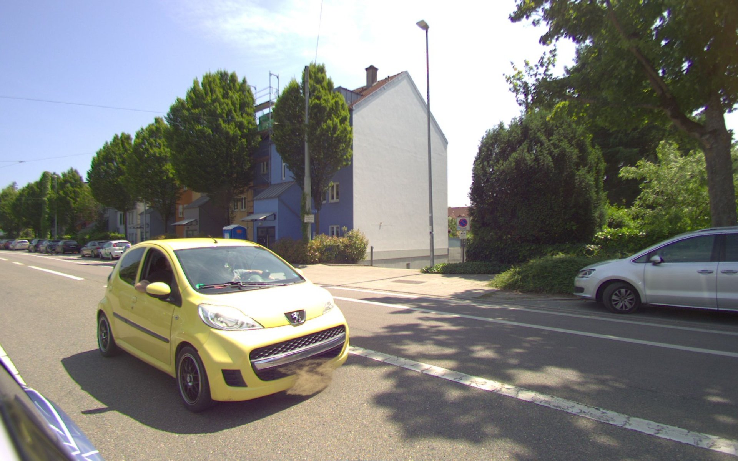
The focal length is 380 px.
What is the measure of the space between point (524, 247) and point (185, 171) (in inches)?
868

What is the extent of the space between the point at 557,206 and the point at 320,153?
1163 cm

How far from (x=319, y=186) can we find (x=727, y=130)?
17.4m

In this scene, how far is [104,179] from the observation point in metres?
40.7

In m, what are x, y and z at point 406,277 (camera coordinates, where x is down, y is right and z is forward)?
(1.79, 1.66, 14.72)

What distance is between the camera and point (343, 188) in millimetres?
24262

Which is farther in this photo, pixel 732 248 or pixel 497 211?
pixel 497 211

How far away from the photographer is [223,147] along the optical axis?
26118mm

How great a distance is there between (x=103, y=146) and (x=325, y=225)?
106ft

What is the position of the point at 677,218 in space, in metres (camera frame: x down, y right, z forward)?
(-0.33, 10.24, 12.49)

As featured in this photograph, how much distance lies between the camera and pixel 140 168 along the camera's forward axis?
33.8 m

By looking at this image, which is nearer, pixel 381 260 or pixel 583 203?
pixel 583 203

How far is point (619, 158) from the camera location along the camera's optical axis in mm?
24044

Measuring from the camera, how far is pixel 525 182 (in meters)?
14.3

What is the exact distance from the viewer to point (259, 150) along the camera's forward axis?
28.5 metres

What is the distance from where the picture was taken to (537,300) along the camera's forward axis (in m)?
9.33

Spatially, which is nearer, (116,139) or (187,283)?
(187,283)

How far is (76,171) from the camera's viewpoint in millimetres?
55703

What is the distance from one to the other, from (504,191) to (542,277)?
504cm

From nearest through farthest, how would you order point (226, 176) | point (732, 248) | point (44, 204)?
point (732, 248) → point (226, 176) → point (44, 204)

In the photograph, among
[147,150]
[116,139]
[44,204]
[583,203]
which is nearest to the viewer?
[583,203]

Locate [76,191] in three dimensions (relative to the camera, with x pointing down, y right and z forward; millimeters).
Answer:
(-5170, -40503, 54202)

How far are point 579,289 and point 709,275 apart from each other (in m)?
2.20
